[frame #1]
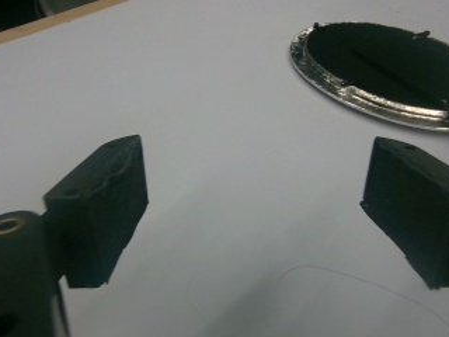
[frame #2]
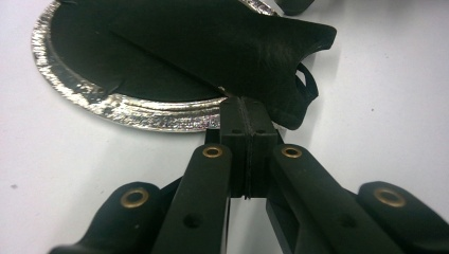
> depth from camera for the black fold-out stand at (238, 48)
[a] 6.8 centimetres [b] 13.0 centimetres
[b]
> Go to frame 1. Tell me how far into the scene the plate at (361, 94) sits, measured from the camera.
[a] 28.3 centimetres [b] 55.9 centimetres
[a]
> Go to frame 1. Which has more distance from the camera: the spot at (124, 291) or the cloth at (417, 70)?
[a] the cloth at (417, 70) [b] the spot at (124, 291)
[a]
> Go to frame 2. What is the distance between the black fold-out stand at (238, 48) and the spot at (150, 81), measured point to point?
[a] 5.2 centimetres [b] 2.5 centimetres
[a]
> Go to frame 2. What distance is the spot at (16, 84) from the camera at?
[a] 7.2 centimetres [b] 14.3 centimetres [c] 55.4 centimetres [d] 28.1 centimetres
[b]
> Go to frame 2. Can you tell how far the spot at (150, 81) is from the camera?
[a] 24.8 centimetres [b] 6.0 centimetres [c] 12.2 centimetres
[c]
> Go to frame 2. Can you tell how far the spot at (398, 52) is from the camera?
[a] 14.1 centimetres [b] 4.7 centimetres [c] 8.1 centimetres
[a]
